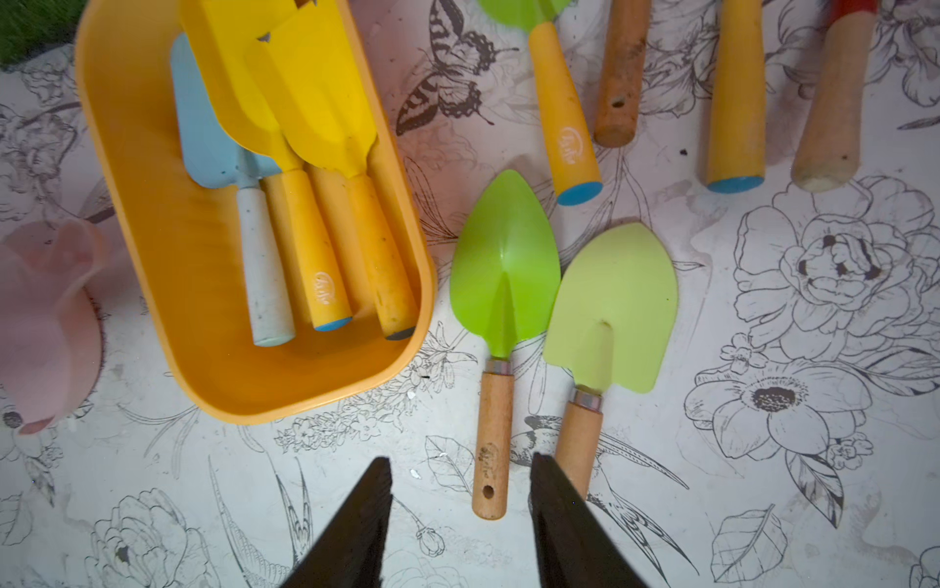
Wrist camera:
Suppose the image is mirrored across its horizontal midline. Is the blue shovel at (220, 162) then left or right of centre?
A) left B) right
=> A
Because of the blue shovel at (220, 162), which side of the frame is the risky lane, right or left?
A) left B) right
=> A
